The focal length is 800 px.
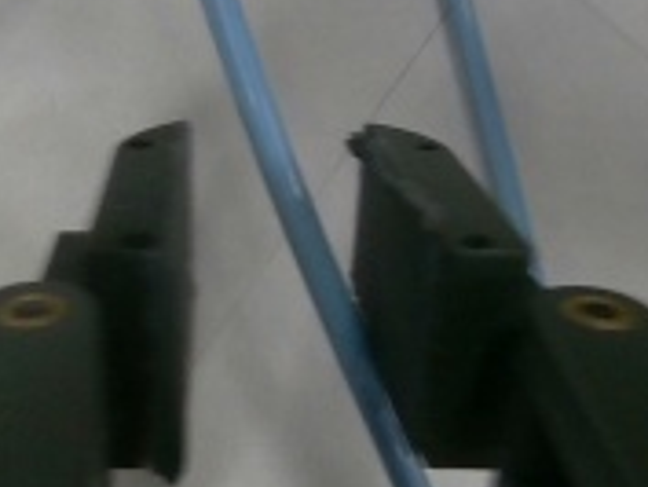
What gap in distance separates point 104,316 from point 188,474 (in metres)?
0.047

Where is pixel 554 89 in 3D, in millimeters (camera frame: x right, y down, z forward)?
(46, -31, 170)

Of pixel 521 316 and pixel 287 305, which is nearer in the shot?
pixel 521 316

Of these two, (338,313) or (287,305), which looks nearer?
(338,313)

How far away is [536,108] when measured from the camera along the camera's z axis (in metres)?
0.167

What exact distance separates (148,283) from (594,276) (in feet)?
0.352

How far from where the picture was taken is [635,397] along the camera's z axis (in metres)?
0.067

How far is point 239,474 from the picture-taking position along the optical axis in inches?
4.58

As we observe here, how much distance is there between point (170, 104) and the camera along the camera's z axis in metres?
0.132

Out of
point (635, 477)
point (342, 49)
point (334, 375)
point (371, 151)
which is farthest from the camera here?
point (342, 49)

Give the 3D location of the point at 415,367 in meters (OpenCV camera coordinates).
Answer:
(0.009, 0.013, 0.085)

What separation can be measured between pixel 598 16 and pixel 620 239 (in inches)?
2.09

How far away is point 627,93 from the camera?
0.179 meters

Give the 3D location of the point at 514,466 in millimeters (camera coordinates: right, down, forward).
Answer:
(18, 21, 78)

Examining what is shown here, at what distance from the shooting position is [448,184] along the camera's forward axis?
0.304 feet

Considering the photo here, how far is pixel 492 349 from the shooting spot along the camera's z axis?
82 mm

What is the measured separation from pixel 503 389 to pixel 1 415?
0.160ft

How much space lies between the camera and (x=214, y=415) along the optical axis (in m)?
0.118

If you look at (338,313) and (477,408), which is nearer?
(477,408)

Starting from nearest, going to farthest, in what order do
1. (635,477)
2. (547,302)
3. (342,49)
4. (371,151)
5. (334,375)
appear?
(635,477) < (547,302) < (371,151) < (334,375) < (342,49)

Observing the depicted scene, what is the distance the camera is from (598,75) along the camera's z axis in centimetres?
17.7
